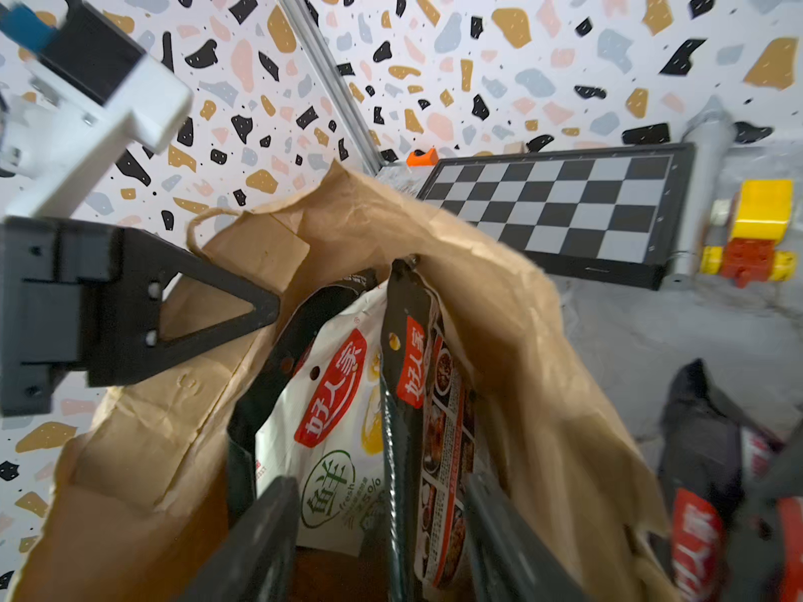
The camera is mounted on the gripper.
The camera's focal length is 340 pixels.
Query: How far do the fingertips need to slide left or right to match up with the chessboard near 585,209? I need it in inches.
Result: Right 9.8 in.
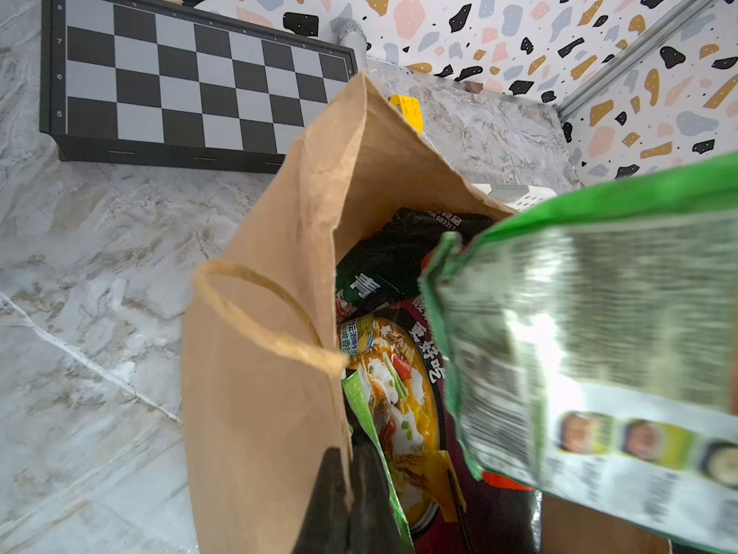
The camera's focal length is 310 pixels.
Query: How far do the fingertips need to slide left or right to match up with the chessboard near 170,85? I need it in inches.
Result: Left 7.8 in.
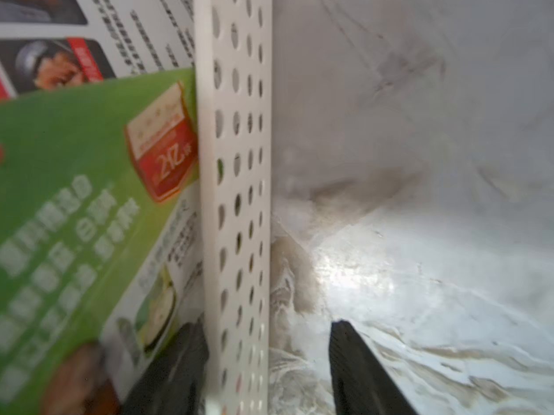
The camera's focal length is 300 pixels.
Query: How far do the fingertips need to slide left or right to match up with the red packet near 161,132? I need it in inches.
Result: Left 1.1 in.
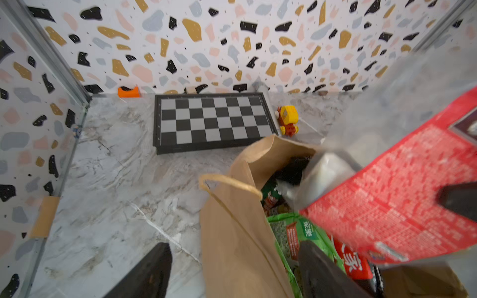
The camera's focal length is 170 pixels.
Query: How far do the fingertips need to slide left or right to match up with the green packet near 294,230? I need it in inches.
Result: Right 3.4 in.
